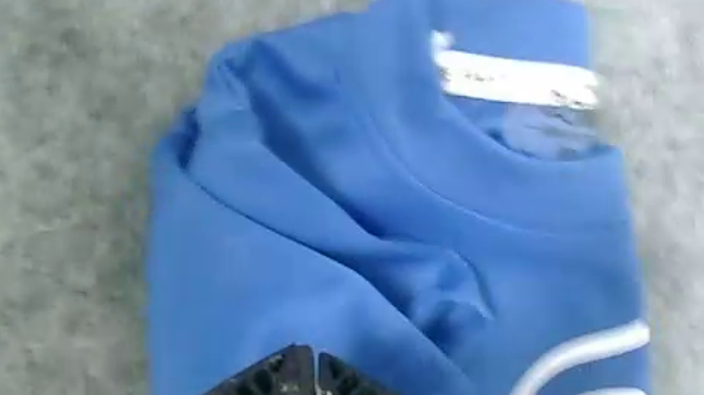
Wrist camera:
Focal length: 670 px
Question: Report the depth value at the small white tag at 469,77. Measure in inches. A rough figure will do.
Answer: ~7 inches

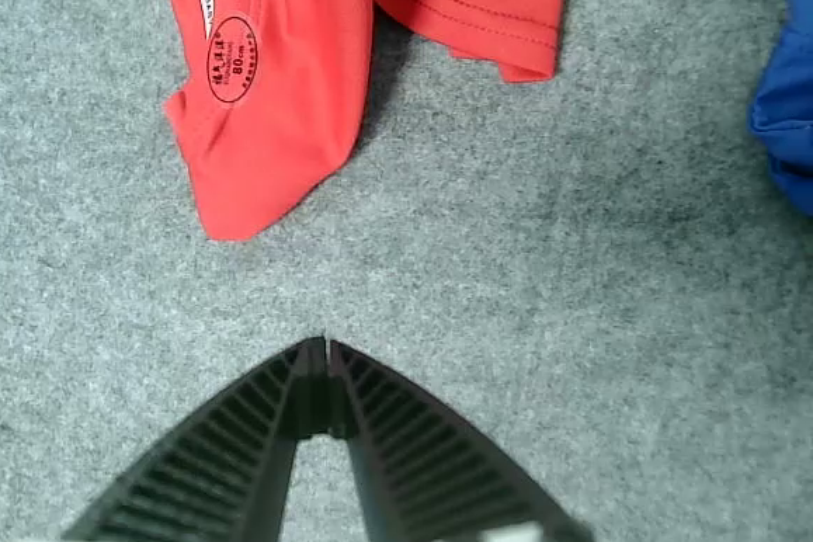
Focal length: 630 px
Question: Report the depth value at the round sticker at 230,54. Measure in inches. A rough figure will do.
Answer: ~10 inches

